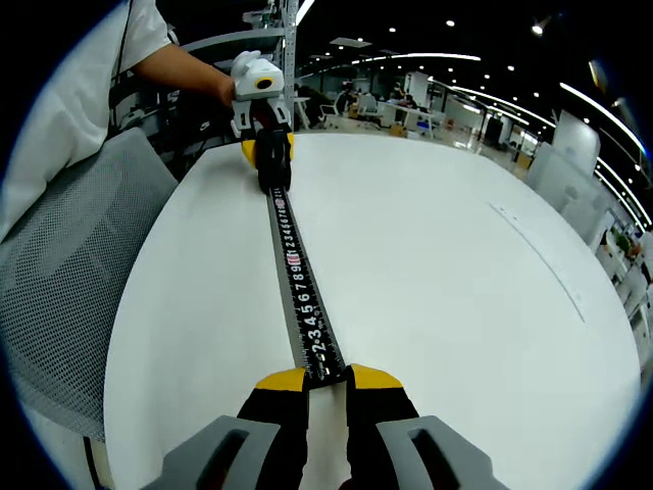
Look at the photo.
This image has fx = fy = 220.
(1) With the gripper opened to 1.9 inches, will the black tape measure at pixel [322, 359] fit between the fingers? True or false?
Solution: true
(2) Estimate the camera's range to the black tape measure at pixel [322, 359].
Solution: 116 millimetres
